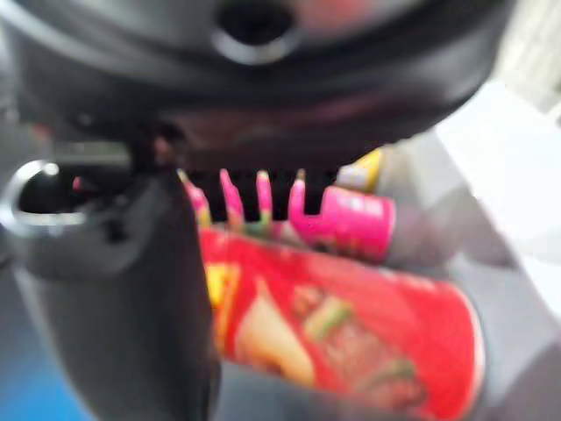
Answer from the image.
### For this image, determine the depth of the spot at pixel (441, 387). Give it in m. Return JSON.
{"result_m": 0.105}

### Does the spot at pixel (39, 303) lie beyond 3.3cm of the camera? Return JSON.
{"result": true}

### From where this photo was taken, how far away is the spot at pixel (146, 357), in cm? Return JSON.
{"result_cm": 7.2}

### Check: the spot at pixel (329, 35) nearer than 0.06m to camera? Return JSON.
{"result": true}

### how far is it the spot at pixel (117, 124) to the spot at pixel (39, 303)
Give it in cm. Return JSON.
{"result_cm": 4.6}

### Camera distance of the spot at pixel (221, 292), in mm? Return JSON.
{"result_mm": 125}

